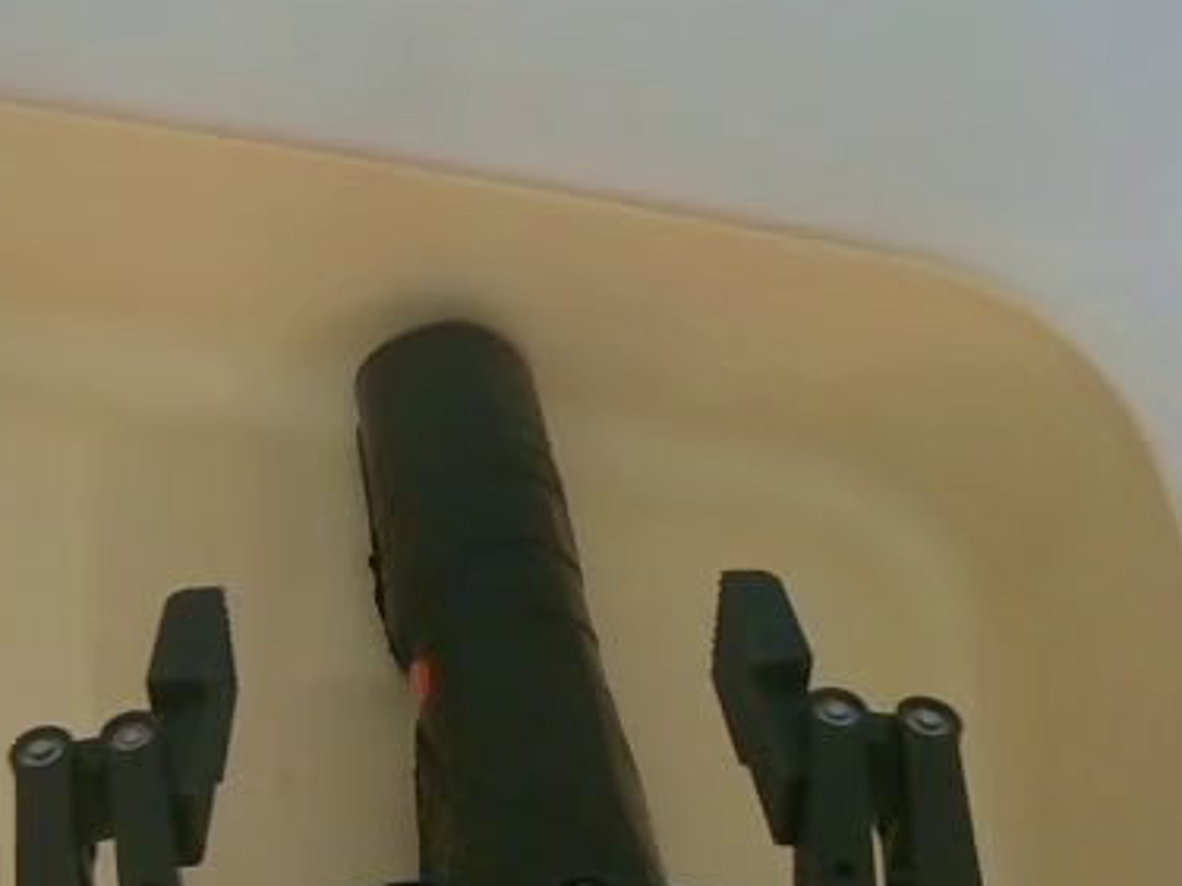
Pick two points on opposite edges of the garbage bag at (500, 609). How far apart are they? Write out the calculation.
True span ≈ 4.4 cm
Edge pixels: (383, 629), (585, 596)
Apparent span = √((585 − 383)² + (629 − 596)²) = 205 px
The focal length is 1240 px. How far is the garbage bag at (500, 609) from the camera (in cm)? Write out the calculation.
Distance from the camera = focal length × true span / apparent span = 1240 × 4.4 / 205 = 26.6 cm
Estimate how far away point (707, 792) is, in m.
0.29
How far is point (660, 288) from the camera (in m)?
0.31
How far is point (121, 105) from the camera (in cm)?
30.6
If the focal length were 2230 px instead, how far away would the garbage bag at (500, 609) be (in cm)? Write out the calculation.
Distance from the camera = focal length × true span / apparent span = 2230 × 4.4 / 205 = 47.9 cm
